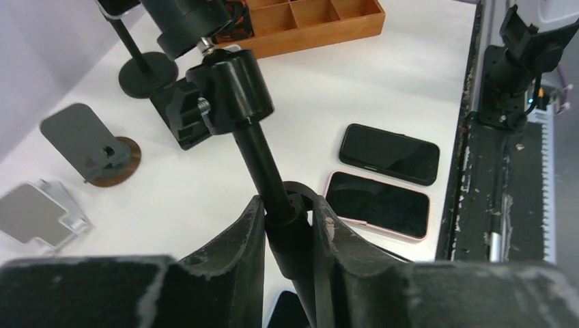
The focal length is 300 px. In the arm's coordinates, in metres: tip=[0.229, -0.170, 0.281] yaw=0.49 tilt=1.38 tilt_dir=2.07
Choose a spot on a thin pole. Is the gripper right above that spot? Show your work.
Thin pole: at (263, 164)
Where the gripper would land: (290, 201)
Gap right in the picture ≈ -0.007 m
Gap up in the picture ≈ 0.002 m
Picture right, in the arm's axes = (cos(yaw), sin(yaw)) = (cos(0.49), sin(0.49)) = (0.882, 0.471)
Picture up, in the arm's axes = (-sin(yaw), cos(yaw)) = (-0.471, 0.882)
Move = gap right × picture right + gap up × picture up = -0.007 × (0.882, 0.471) + 0.002 × (-0.471, 0.882) = (-0.007, -0.002) m
Goal = tip + move = (0.229, -0.170) + (-0.007, -0.002) = (0.222, -0.172) m
Length of the move = √((-0.007)² + (-0.002)²) = 0.007 m
Lined up (within 0.02 m)? 0.007 < 0.02, so yes
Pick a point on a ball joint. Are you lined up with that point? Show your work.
Ball joint: at (231, 90)
Where the gripper would land: (290, 201)
Gap right in the picture ≈ -0.016 m
Gap up in the picture ≈ 0.020 m
Picture right, in the arm's axes = (cos(yaw), sin(yaw)) = (cos(0.49), sin(0.49)) = (0.882, 0.471)
Picture up, in the arm's axes = (-sin(yaw), cos(yaw)) = (-0.471, 0.882)
Move = gap right × picture right + gap up × picture up = -0.016 × (0.882, 0.471) + 0.020 × (-0.471, 0.882) = (-0.024, 0.010) m
Goal = tip + move = (0.229, -0.170) + (-0.024, 0.010) = (0.205, -0.160) m
Length of the move = √((-0.024)² + 0.010²) = 0.026 m
Lined up (within 0.02 m)? 0.026 ≥ 0.02, so no
